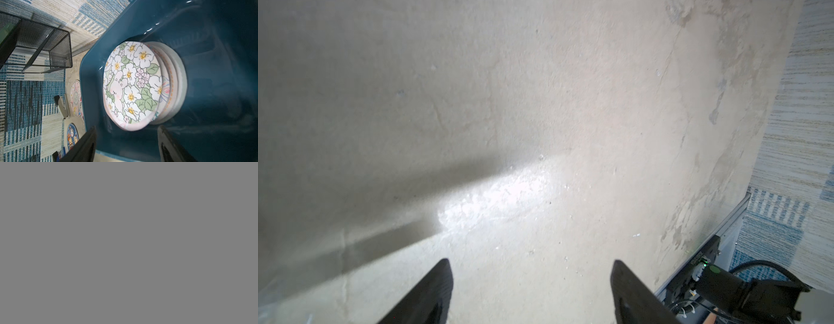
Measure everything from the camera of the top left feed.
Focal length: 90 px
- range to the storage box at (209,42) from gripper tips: 18 centimeters
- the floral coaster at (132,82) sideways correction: right: 1 centimeter
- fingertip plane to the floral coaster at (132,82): 12 centimeters
